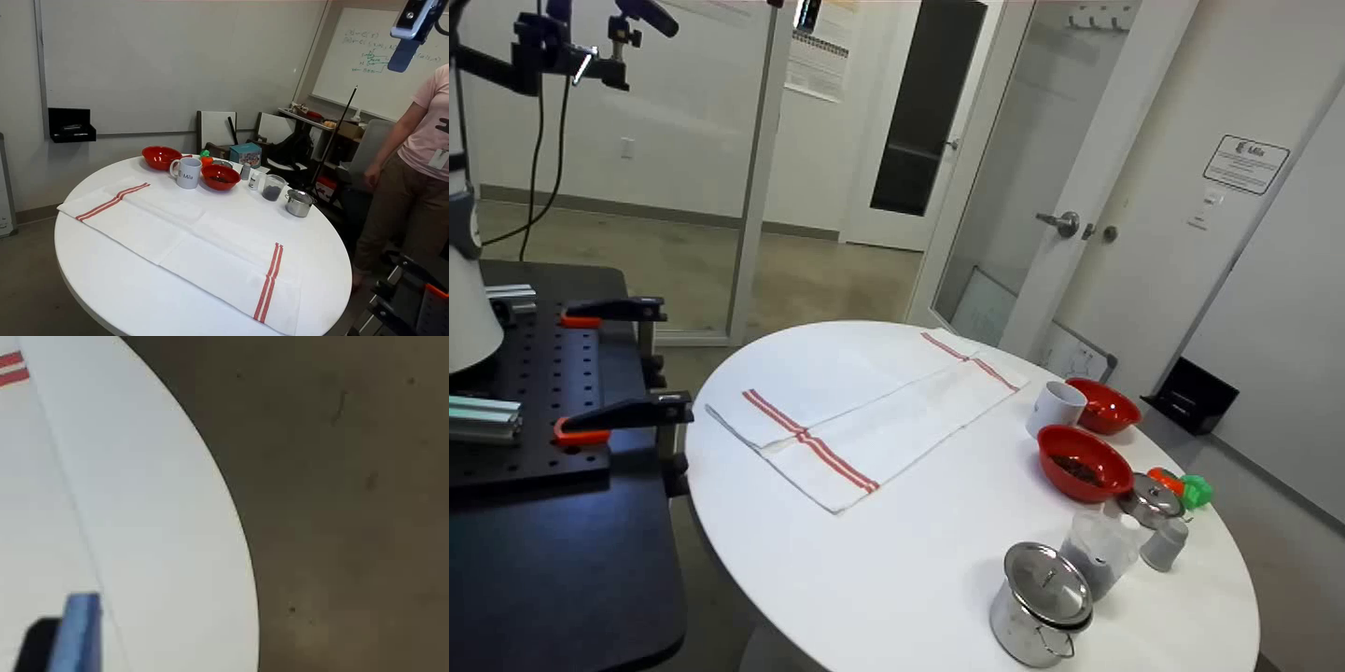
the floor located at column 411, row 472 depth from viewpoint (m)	1.62
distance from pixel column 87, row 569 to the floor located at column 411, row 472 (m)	1.06
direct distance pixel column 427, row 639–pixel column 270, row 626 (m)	0.38
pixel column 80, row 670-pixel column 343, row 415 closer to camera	pixel column 80, row 670
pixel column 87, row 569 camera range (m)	0.70
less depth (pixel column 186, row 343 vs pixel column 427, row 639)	pixel column 186, row 343
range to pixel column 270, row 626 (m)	1.63
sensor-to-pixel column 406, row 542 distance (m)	1.66
